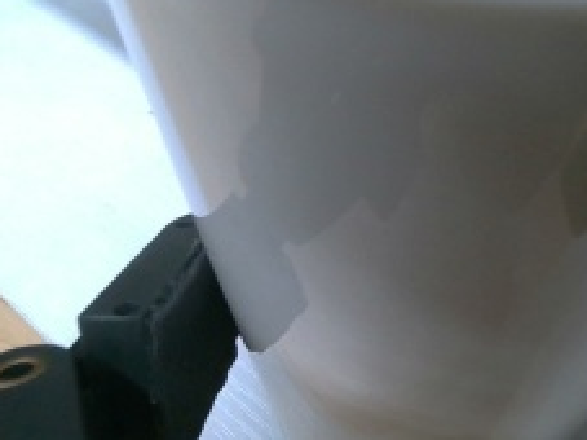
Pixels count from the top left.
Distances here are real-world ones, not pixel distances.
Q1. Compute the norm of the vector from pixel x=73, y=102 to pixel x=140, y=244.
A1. 2.5 inches

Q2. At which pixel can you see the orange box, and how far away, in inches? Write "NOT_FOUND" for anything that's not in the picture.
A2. NOT_FOUND

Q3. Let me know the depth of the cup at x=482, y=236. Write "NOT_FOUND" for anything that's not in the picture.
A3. 1.6 inches

